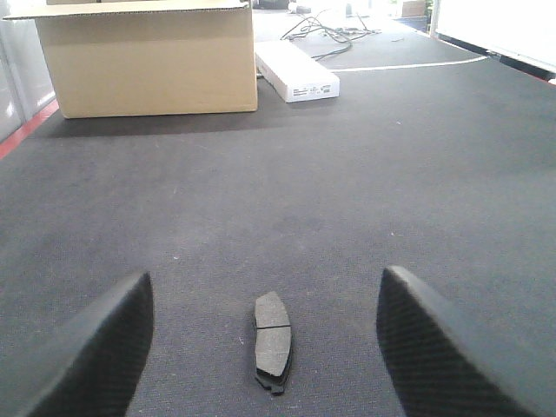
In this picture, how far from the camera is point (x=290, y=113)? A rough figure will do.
1.00 meters

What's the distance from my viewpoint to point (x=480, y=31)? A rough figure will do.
1.49 meters

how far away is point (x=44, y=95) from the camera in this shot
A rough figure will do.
1.15 meters

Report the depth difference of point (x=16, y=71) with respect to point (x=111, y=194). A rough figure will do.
0.36 meters

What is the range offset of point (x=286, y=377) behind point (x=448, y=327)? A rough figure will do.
0.29 meters

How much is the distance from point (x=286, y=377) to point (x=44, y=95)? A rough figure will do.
1.06 meters

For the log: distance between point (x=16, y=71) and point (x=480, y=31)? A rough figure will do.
1.43 meters

